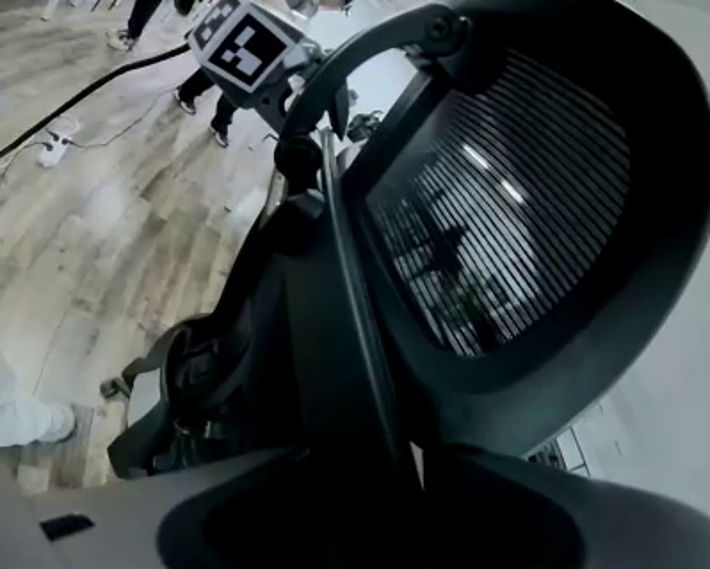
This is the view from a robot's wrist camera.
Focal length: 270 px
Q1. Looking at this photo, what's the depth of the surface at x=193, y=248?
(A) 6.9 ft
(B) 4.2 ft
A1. B

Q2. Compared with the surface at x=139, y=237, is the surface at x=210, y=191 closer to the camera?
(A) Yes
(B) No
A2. B

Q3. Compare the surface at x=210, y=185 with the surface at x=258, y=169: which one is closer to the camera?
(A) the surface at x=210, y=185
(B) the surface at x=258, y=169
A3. A

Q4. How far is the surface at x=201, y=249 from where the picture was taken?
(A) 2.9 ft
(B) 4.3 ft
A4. B

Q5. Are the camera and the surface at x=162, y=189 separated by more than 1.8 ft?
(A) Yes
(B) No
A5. A

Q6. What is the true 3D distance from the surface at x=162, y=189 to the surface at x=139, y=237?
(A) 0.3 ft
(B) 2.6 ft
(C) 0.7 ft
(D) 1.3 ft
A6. D

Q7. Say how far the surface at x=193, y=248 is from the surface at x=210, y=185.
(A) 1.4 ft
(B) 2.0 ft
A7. B

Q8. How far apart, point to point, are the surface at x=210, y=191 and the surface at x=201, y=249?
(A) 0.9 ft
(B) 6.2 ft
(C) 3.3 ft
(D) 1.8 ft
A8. D

